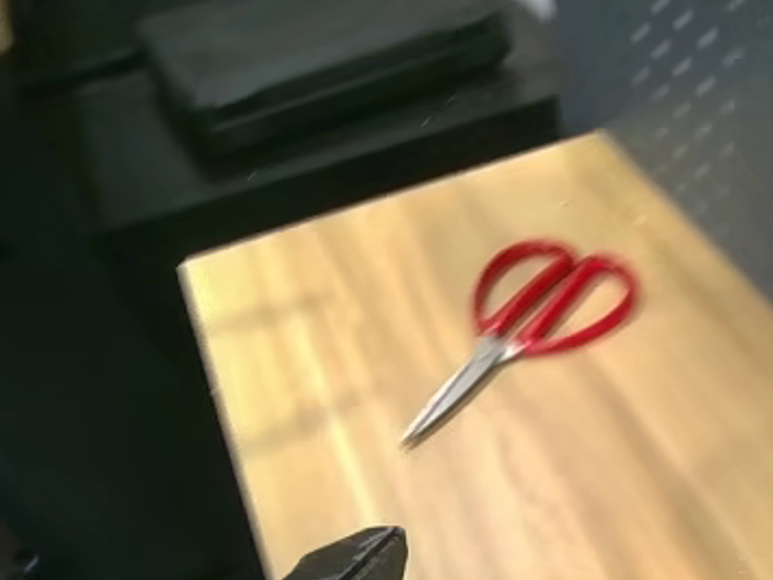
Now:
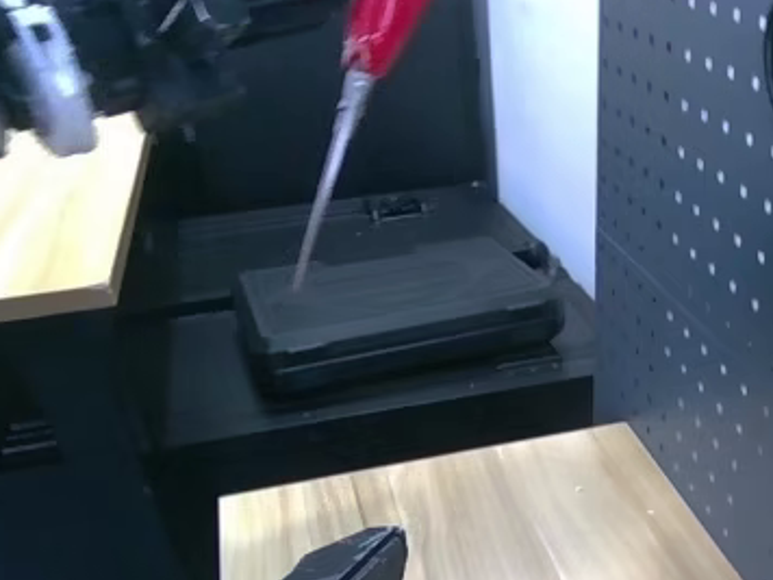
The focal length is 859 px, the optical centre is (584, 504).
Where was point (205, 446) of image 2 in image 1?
[151, 224]
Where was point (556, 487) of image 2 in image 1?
[538, 207]
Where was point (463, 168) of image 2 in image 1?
out of view
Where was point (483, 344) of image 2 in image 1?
[428, 73]
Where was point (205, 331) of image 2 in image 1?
[118, 97]
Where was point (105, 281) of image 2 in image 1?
out of view
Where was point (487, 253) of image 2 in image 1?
out of view
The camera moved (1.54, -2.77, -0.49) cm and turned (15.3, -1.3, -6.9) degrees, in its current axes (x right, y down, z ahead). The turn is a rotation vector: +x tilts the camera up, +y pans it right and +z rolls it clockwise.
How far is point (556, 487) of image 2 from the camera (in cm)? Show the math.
Same point in image 1: (538, 207)
Lens distortion: small
With the camera's turn undone = (538, 207) rotated by (-15.3, 1.3, 6.9) degrees = (580, 445)
Shift in y = 445 - 487 = -42 px
Pixels from centre = 445 - 504 = -59 px
Depth = (focal length · move down - pixels from centre · move ahead) / shift = (859 · (-2.77) - (-59) · (-0.49)) / (-42) = (-2379.43 - 28.91) / (-42) = -2408.34 / (-42) = 57.3 cm
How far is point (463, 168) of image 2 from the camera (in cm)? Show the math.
Same point in image 1: out of view, so can't triangulate
Estimated depth ≈ 137.3 cm
